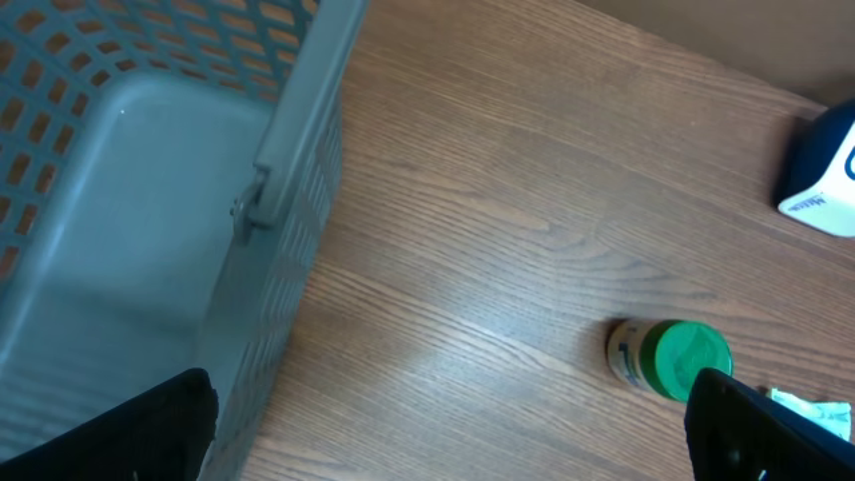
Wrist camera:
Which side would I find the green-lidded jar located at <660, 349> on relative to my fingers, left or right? Right
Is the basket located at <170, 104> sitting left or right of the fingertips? Left
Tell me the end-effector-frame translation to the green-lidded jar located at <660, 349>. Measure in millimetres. Right 155 millimetres, then down 120 millimetres, then forward 158 millimetres
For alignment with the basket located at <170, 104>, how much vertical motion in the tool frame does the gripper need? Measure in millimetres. Up 7 millimetres
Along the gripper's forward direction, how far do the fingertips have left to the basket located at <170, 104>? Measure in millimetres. 366 millimetres
